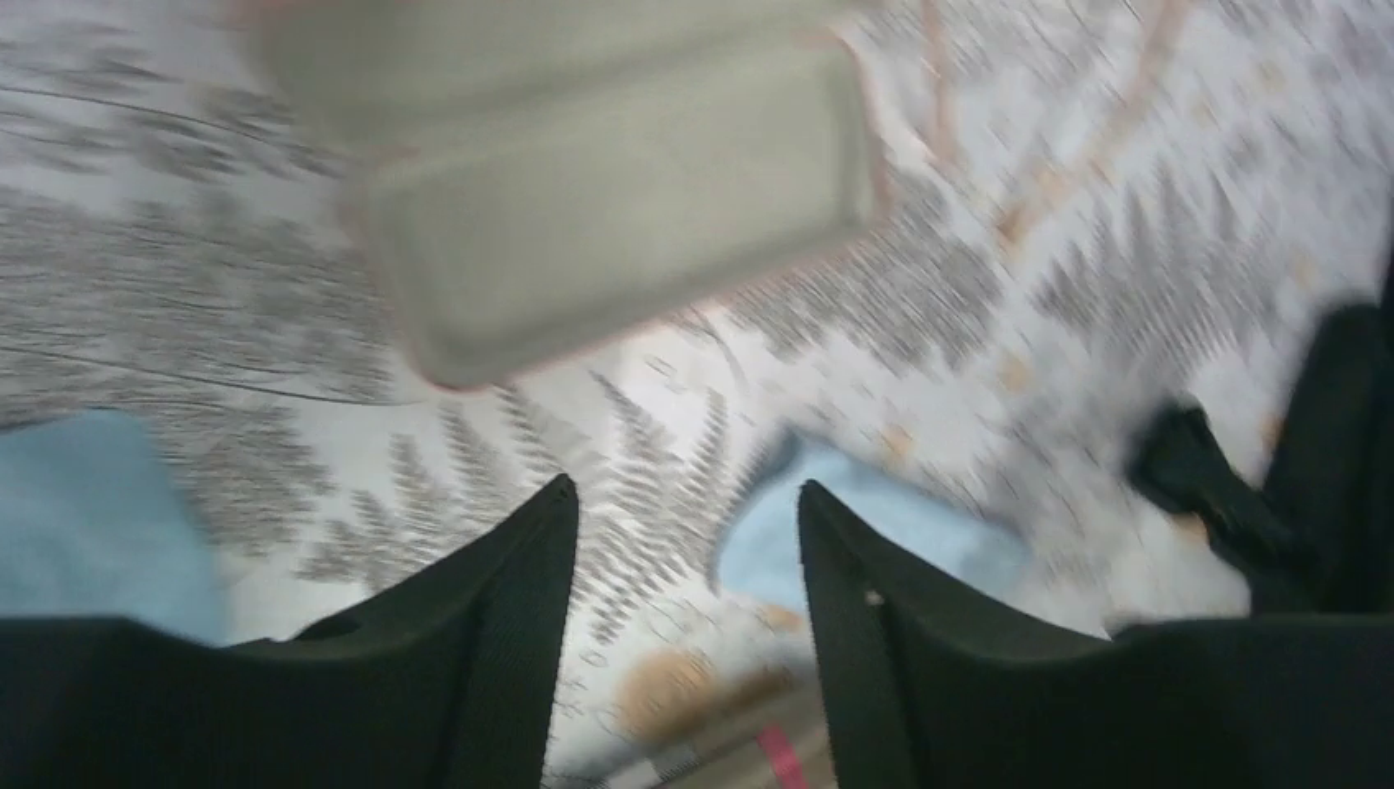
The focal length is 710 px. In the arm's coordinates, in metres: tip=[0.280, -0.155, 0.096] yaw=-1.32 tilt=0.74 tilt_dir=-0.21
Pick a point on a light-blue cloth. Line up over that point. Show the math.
Light-blue cloth: at (104, 546)
Where the gripper would land: (588, 400)
Gap right in the image ≈ -0.136 m
Gap up in the image ≈ -0.029 m
Image right, in the arm's axes = (cos(yaw), sin(yaw)) = (cos(-1.32), sin(-1.32)) = (0.248, -0.969)
Image up, in the arm's axes = (-sin(yaw), cos(yaw)) = (0.969, 0.248)
Move = gap right * image right + gap up * image up = -0.136 * (0.248, -0.969) + (-0.029) * (0.969, 0.248) = (-0.062, 0.125) m
Goal = tip + move = (0.280, -0.155) + (-0.062, 0.125) = (0.218, -0.030) m
Distance to move = sqrt((-0.062)^2 + 0.125^2) = 0.140 m
Lined up before the move (within 0.02 m)? 0.140 >= 0.02, so no
